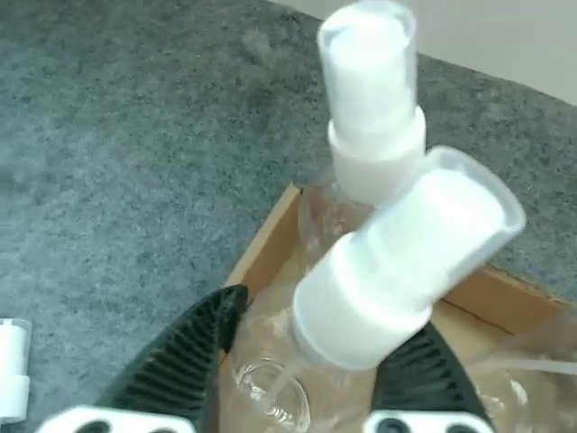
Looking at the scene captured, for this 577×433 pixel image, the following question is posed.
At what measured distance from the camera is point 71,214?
0.21 meters

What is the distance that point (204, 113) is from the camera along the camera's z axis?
0.24 m

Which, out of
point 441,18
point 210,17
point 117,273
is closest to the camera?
point 117,273

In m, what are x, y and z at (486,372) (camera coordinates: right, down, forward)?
(0.083, 0.068, 0.180)

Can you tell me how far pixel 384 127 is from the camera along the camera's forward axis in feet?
0.27

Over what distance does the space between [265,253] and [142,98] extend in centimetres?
14.3

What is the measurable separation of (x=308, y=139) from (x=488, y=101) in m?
0.11

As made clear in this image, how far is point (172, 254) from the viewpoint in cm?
20.5

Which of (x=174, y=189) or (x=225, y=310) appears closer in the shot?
(x=225, y=310)

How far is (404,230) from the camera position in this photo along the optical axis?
74mm

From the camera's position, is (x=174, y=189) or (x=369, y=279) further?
(x=174, y=189)

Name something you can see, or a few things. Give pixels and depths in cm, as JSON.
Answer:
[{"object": "capped bottle", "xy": [397, 271], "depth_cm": 7.5}]

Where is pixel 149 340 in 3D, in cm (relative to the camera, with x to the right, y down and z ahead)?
(-6.8, 5.6, 18.6)

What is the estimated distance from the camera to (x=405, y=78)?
78 millimetres

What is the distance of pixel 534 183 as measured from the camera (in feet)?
0.74

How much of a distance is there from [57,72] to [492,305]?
0.28 m

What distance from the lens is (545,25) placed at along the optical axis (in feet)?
0.73

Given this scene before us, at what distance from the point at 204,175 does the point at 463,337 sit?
155mm
